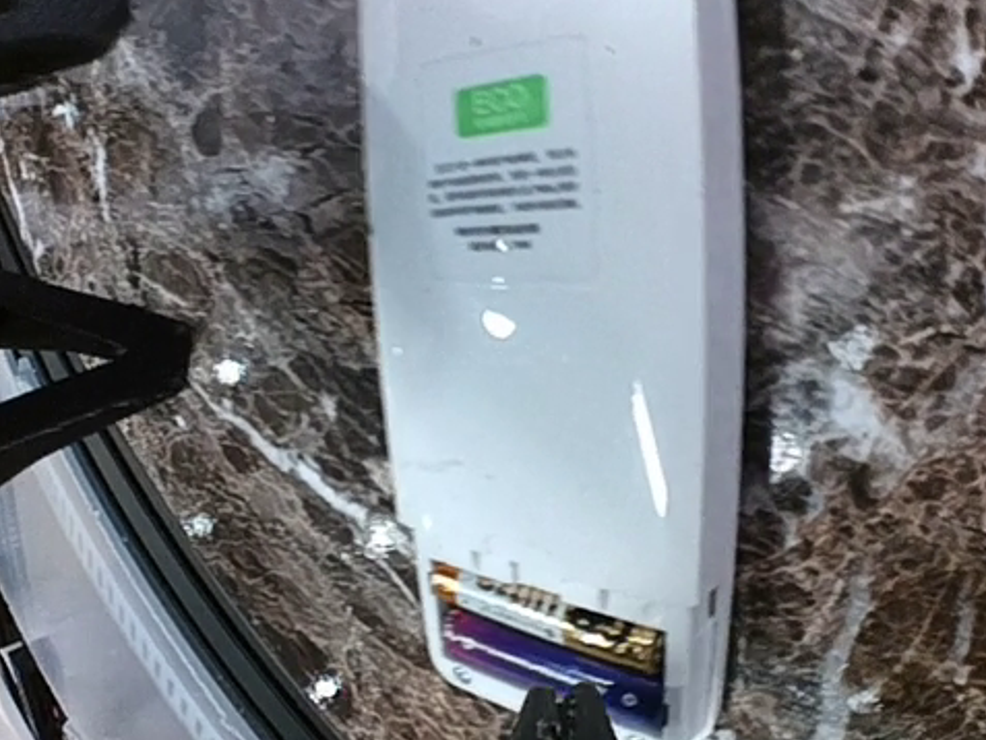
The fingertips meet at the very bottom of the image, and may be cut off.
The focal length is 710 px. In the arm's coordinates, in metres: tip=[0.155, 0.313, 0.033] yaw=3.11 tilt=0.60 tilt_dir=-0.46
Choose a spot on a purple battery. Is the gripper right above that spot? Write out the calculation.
Purple battery: at (511, 656)
Spot straight below the gripper: (596, 677)
Error right in the image ≈ -0.017 m
Error up in the image ≈ -0.003 m
Image right, in the arm's axes = (cos(yaw), sin(yaw)) = (cos(3.11), sin(3.11)) = (-1.000, 0.032)
Image up, in the arm's axes = (-sin(yaw), cos(yaw)) = (-0.032, -1.000)
Move = error right × image right + error up × image up = -0.017 × (-1.000, 0.032) + (-0.003) × (-0.032, -1.000) = (0.017, 0.002) m
Target = tip + move = (0.155, 0.313) + (0.017, 0.002) = (0.172, 0.315) m
Length of the move = √(0.017² + 0.002²) = 0.017 m
Lined up (within 0.02 m)? 0.017 < 0.02, so yes
